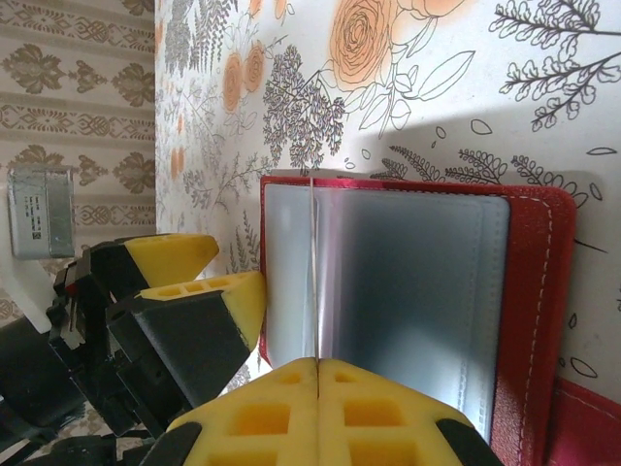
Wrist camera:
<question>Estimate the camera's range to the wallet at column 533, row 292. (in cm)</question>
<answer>8.0 centimetres</answer>
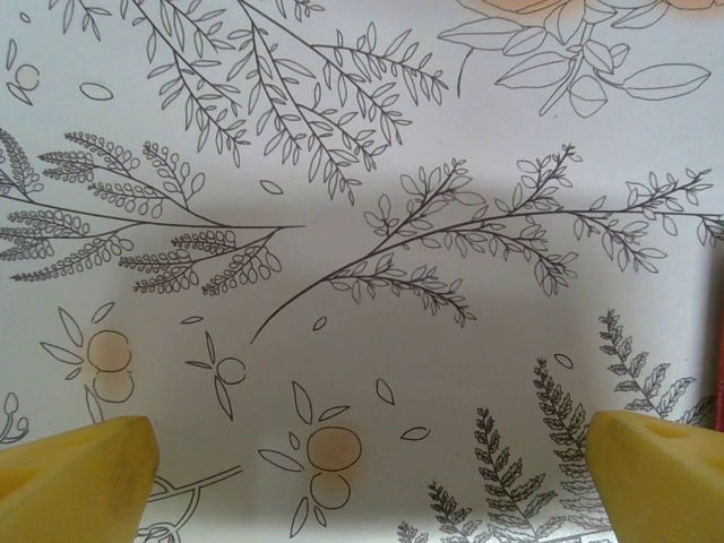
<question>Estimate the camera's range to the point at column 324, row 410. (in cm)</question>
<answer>10.4 centimetres</answer>
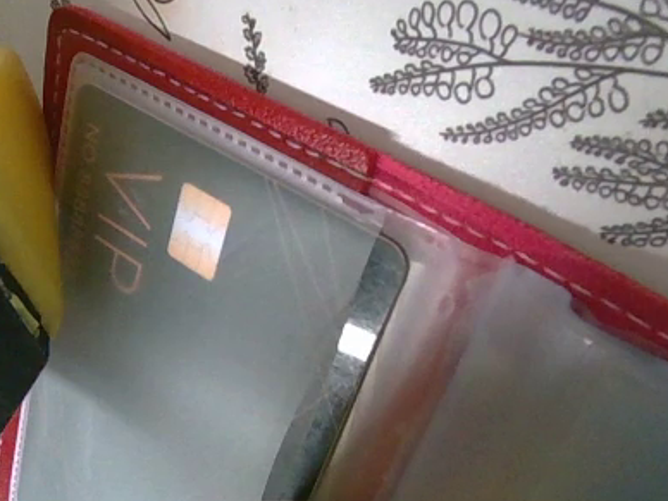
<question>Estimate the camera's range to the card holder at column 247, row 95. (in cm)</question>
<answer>8.5 centimetres</answer>
